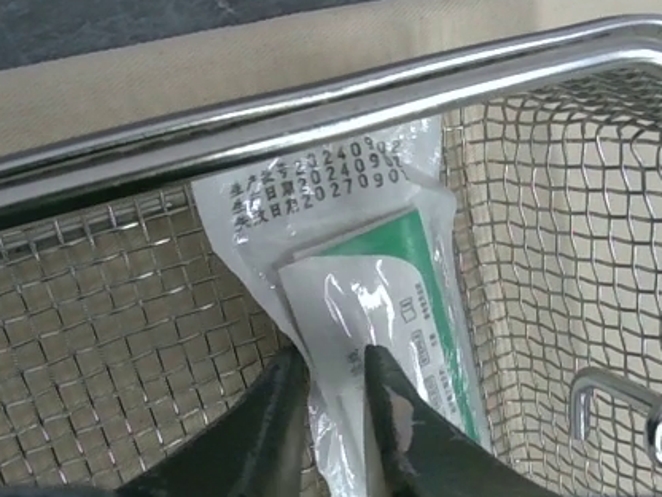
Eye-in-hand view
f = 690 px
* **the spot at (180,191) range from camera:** 142 mm
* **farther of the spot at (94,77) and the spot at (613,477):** the spot at (613,477)
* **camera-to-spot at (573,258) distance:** 190 mm
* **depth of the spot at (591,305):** 196 mm
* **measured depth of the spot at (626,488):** 215 mm
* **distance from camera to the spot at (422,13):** 159 mm
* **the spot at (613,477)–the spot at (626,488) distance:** 8 mm
